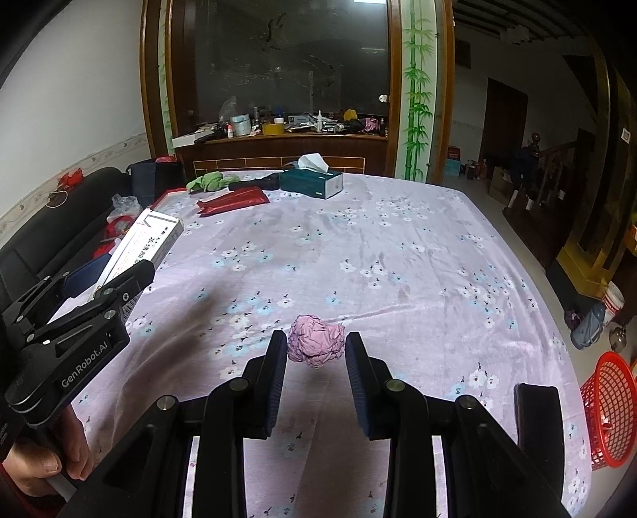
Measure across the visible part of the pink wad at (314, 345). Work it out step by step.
Actual span ≈ 2.3 cm
Endpoints: (309, 365), (322, 322)
Span in the image = √((322 − 309)² + (365 − 322)²) = 45 px
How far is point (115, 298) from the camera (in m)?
0.107
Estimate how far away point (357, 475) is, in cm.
14.9
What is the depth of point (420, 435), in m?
0.050
